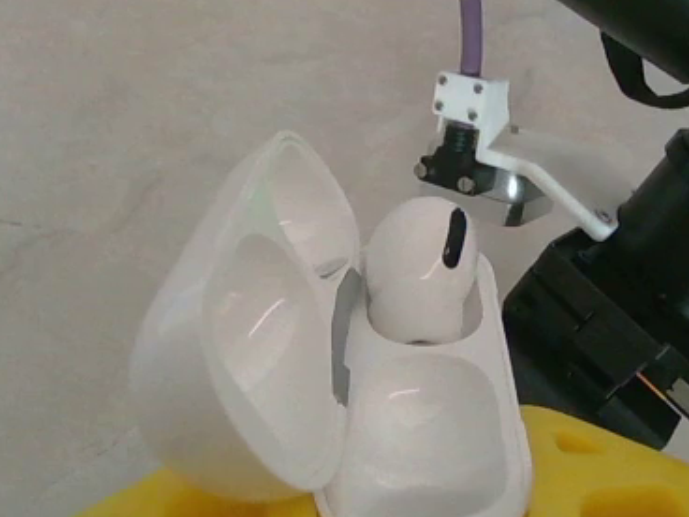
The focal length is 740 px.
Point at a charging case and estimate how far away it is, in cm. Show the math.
Location: (270, 394)
Edge pixels: (168, 281), (526, 514)
Apparent size = sqrt((526 - 168)^2 + (514 - 281)^2) = 427 px
True size ≈ 3.8 cm
Distance from the camera = focal length * true size / apparent size = 740 * 3.8 / 427 = 6.6 cm
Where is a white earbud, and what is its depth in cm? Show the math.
Location: (420, 257)
Edge pixels: (366, 270), (474, 270)
Apparent size = 474 - 366 = 108 px
True size ≈ 1.4 cm
Distance from the camera = focal length * true size / apparent size = 740 * 1.4 / 108 = 9.6 cm
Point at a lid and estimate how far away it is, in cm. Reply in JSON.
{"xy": [233, 390], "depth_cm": 5.9}
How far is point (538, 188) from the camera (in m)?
0.264
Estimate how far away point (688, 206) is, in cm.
21.5
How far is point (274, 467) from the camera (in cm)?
6.1
